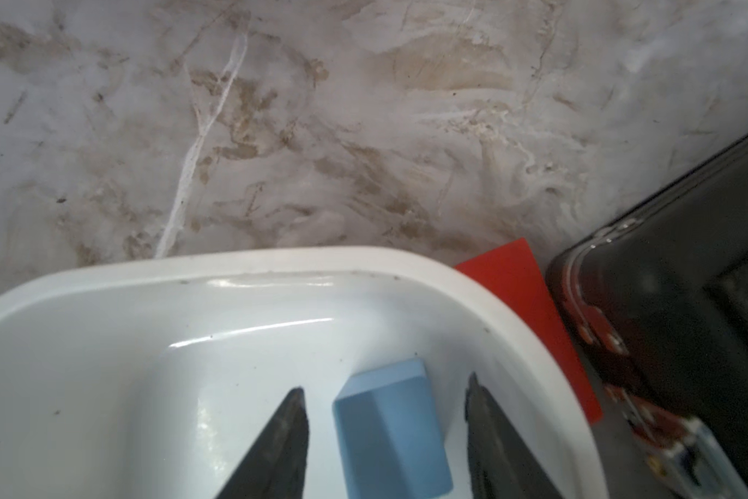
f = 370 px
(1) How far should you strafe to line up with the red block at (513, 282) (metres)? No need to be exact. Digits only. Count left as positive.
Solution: -0.04
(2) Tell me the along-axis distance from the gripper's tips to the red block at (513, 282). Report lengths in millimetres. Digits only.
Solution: 42
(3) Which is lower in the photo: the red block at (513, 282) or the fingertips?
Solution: the fingertips
